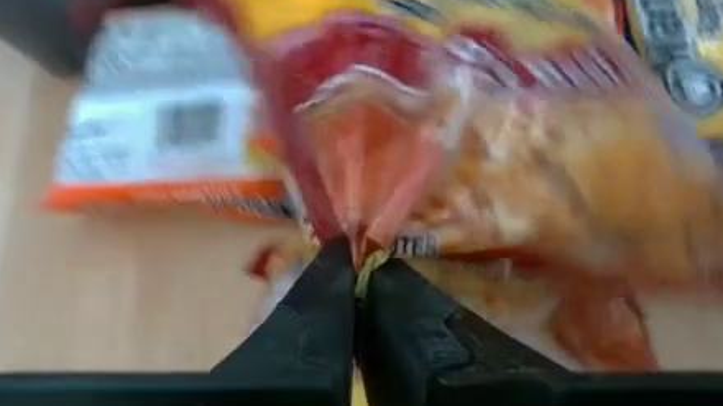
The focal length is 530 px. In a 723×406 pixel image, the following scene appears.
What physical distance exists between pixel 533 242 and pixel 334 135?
50mm

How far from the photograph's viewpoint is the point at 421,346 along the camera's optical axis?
0.067 metres

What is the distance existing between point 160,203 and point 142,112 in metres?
0.042

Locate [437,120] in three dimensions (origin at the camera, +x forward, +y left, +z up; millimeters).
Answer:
(116, -16, 18)

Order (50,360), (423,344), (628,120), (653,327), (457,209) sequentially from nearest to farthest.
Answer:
(423,344), (457,209), (628,120), (653,327), (50,360)

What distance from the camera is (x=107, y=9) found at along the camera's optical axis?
0.831 ft

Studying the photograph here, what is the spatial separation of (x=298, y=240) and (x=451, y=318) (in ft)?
0.499

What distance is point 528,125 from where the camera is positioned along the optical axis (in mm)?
125

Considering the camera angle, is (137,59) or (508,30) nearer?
(508,30)

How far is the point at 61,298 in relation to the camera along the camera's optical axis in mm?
228

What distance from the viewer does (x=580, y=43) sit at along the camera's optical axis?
0.144 m

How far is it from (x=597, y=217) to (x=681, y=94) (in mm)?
89

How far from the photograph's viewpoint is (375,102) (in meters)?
0.113

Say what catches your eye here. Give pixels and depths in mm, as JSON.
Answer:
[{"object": "red-and-yellow Maruchan packet", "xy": [467, 124], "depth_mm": 119}, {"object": "orange packet", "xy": [163, 132], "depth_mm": 212}, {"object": "yellow-and-blue packet", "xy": [713, 9], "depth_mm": 197}]

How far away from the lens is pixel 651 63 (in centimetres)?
19.3

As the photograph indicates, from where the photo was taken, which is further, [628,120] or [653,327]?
[653,327]

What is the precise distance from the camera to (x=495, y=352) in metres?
0.065

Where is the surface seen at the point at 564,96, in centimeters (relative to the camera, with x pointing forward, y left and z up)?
(13.3, -4.8, 2.6)
